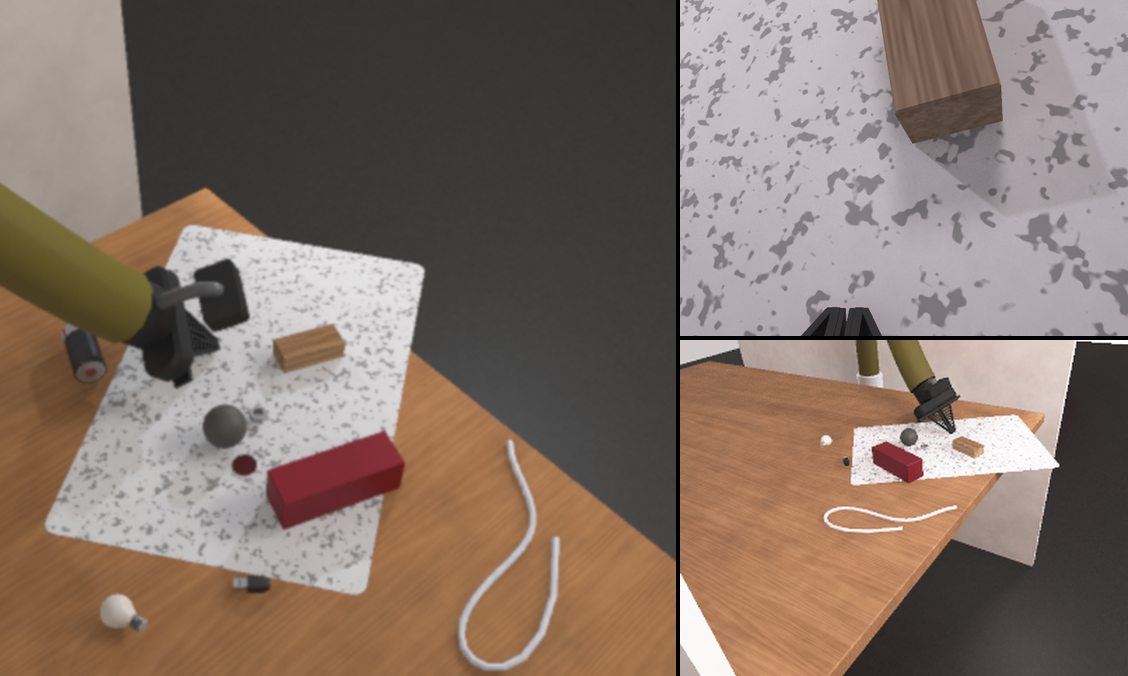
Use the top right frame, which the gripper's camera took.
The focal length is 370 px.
fingers to the block how far
(Unit: cm) Answer in JSON. Answer: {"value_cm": 8.0}
